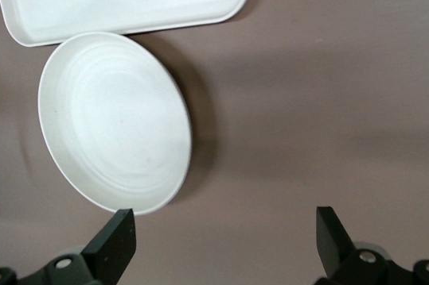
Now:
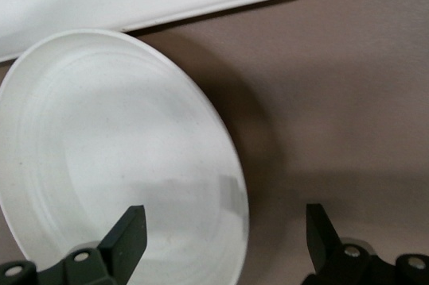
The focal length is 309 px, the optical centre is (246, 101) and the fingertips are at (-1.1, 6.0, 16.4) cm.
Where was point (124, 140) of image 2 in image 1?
[123, 99]
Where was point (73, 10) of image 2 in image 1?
[92, 16]
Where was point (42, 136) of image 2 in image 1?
[70, 94]
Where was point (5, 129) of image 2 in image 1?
[47, 88]
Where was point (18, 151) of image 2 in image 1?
[54, 103]
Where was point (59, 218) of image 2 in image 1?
[80, 147]
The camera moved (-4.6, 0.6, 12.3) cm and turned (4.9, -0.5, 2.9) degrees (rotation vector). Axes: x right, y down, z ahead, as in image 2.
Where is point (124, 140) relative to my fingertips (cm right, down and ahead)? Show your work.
In image 1: (123, 99)
Lens distortion: small
Without the rotation = (123, 99) rotated by (-4.9, 0.5, -2.9) degrees = (126, 132)
Parallax in y = 132 - 140 = -8 px, too small to triangulate
Depth ≈ 20.5 cm
Right of the camera = (x - centre x) · depth / focal length = (124 - 246) · 20.5 / 309 = -8.1 cm
Down from the camera = (y - centre y) · depth / focal length = (140 - 101) · 20.5 / 309 = 2.6 cm
Offset = (right, down, depth) - fingertips = (-8.1, 2.6, 20.5) - (-1.1, 6.0, 16.4) = (-7.0, -3.4, 4.1) cm
Between the fingers? no
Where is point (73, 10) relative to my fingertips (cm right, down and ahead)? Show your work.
In image 1: (92, 16)
Lens distortion: small
Without the rotation = (92, 16) rotated by (-4.9, 0.5, -2.9) degrees = (95, 52)
Parallax in y = 52 - 10 = 42 px
Pixels from centre = 52 - 101 = -49 px
Depth = (focal length · move down - pixels from centre · move ahead) / parallax = (309 · 0.6 - (-49) · 12.3) / 42 = (185.4 - (-602.7)) / 42 = 788.1 / 42 = 18.8 cm
Right of the camera = (x - centre x) · depth / focal length = (73 - 246) · 18.8 / 309 = -10.5 cm
Down from the camera = (y - centre y) · depth / focal length = (10 - 101) · 18.8 / 309 = -5.5 cm
Offset = (right, down, depth) - fingertips = (-10.5, -5.5, 18.8) - (-1.1, 6.0, 16.4) = (-9.4, -11.5, 2.4) cm
Between the fingers? no
